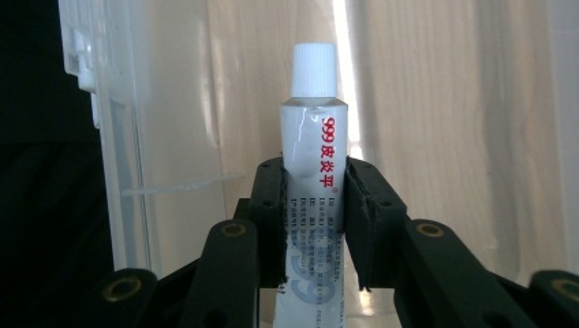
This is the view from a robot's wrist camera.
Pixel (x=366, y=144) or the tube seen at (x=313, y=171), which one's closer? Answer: the tube seen at (x=313, y=171)
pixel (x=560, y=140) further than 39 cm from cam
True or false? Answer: false
